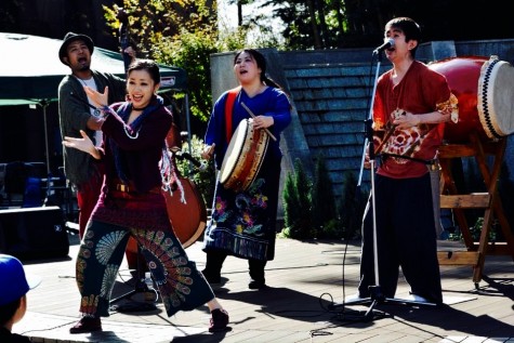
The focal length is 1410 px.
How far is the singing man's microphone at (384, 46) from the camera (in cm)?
938.0
